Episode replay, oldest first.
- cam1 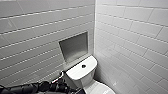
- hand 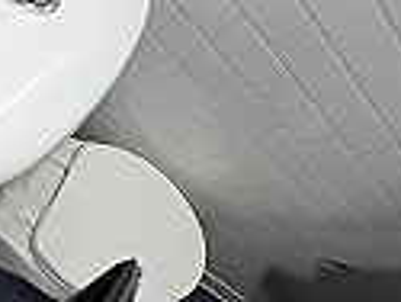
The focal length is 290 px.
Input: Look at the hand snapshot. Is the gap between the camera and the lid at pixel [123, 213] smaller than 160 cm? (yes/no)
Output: Yes.
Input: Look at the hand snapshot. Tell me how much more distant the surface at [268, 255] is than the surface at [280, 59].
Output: 52 cm.
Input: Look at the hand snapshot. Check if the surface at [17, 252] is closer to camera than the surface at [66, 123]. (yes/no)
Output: No.
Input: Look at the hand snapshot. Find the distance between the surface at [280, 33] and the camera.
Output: 49 cm.
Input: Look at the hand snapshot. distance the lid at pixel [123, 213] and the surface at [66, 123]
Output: 44 cm.
